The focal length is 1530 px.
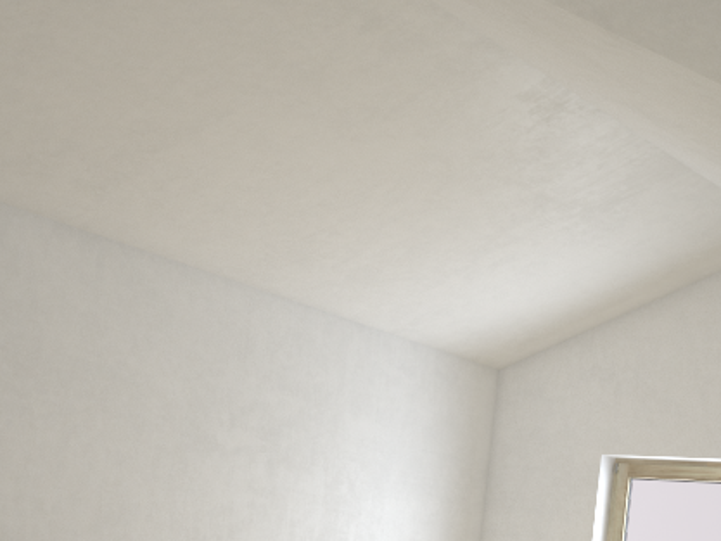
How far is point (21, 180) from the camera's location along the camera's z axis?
8149 mm

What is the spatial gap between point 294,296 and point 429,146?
5.99 ft

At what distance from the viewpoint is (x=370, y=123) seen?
8.18 m

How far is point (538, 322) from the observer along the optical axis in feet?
35.9

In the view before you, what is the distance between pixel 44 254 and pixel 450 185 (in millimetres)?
2267

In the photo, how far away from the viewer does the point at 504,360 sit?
453 inches

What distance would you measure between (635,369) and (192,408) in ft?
11.1

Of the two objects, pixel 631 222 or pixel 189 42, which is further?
pixel 631 222

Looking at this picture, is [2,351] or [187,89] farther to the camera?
[2,351]

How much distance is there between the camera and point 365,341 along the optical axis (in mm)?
10481

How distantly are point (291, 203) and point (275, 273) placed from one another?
873 millimetres

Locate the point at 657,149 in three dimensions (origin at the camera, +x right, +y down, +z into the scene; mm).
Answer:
(1709, -694, 8920)

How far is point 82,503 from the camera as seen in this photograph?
8.57 meters

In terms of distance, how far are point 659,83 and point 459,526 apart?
17.5 ft

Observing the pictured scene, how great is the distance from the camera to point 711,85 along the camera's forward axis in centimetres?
605

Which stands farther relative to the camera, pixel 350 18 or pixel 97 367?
pixel 97 367

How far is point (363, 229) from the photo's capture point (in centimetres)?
922

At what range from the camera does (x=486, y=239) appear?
961cm

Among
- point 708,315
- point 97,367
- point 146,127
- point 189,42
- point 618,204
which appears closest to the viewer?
point 189,42

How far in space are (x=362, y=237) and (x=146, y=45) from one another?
2.39 metres

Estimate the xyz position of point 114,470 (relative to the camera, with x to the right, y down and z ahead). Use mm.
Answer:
(-1383, 1132, 8757)

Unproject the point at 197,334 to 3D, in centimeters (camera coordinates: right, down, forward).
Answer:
(-96, 39, 931)

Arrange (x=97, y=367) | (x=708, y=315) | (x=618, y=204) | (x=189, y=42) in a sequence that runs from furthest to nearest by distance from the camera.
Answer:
(x=708, y=315) → (x=618, y=204) → (x=97, y=367) → (x=189, y=42)
